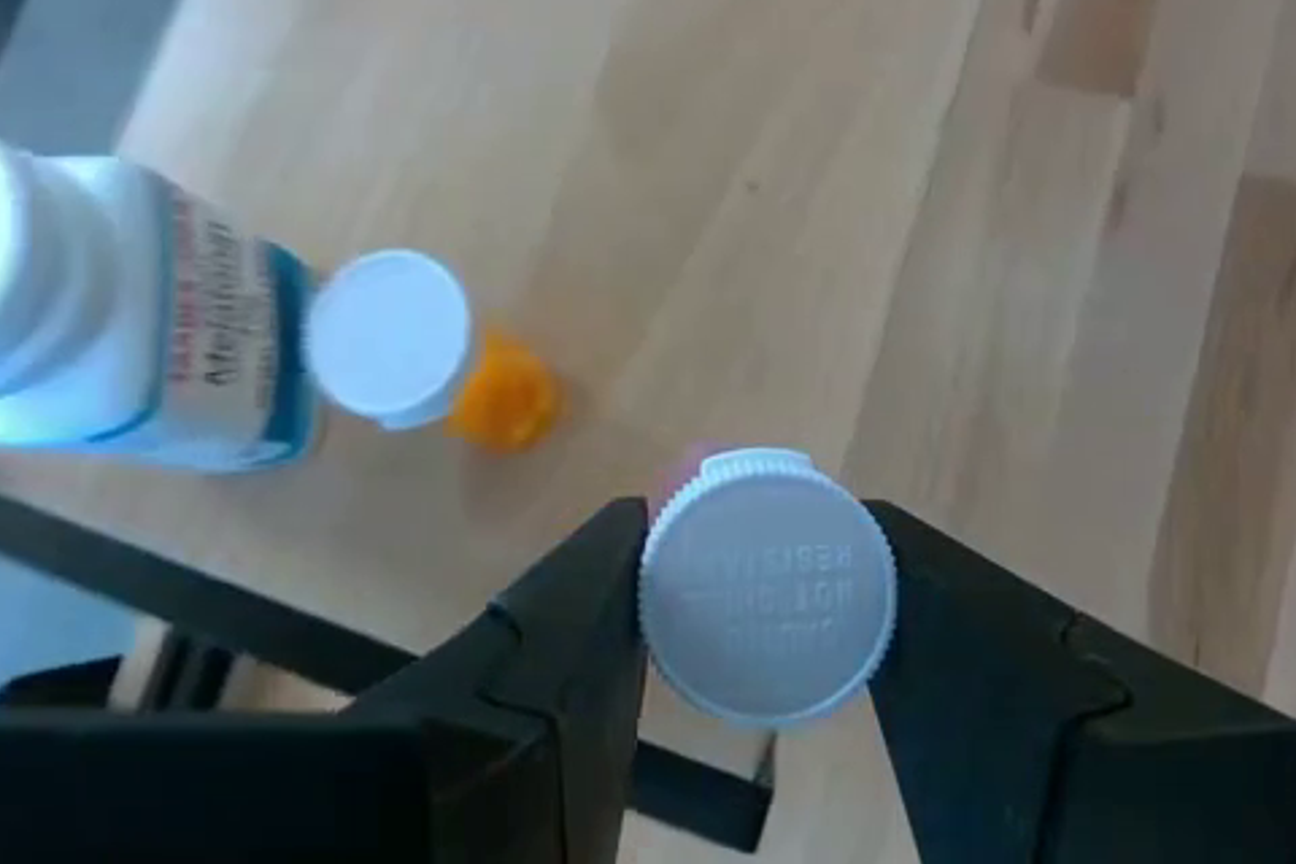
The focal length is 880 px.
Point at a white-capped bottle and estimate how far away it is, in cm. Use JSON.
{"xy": [768, 584], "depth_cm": 8.6}
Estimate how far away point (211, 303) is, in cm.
15.9
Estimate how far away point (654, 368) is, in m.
0.192
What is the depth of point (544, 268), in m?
0.200
